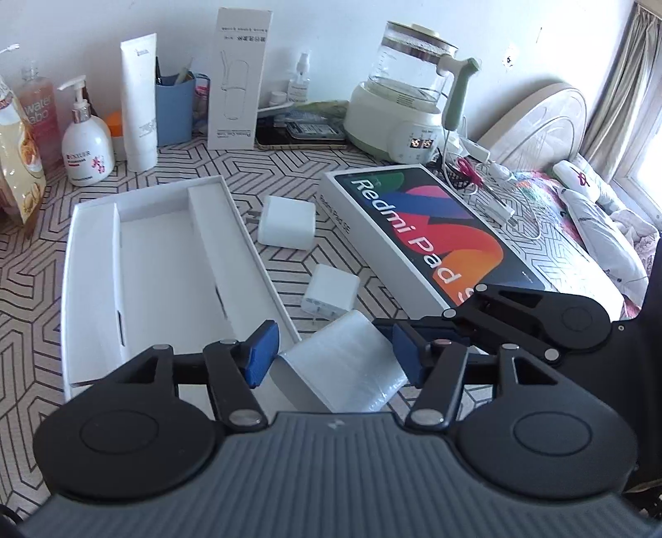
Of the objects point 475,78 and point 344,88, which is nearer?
point 344,88

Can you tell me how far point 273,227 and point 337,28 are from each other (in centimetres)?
43.5

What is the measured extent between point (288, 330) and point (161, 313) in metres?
0.111

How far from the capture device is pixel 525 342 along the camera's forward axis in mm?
126

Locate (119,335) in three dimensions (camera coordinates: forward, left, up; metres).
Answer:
(0.174, 0.152, -0.056)

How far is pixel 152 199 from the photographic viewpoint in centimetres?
28.0

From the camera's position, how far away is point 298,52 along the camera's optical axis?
1.517 ft

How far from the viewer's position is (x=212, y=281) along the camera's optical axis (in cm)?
24.1

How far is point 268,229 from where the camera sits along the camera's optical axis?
11.36 inches

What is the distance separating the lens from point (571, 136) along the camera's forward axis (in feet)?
4.536

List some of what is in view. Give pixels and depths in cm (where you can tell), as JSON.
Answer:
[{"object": "glass kettle", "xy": [414, 104]}, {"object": "wrapped white block", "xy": [344, 368], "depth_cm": 12.7}, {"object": "white tray", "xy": [165, 269], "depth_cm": 25.2}, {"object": "bed", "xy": [579, 199], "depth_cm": 104.9}]

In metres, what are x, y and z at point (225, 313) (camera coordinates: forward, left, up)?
(0.214, 0.080, -0.042)

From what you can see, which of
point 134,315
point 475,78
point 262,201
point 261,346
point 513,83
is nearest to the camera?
point 261,346

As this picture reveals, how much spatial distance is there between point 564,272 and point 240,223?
0.501m

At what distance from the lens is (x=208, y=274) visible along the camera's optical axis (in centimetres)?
24.6

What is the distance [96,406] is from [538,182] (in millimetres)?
1588

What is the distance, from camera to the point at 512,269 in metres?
0.310

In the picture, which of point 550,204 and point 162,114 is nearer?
point 162,114
